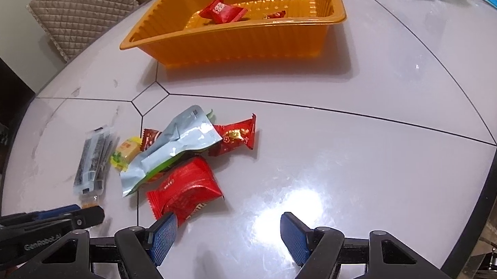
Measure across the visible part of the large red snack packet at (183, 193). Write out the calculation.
Real size ≈ 3.9 cm
Endpoints: (169, 173), (195, 211)
Size in pixels = √((195 - 169)² + (211 - 173)²) = 46 px
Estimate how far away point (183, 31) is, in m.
0.26
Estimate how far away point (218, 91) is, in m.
0.29
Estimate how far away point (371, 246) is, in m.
0.07
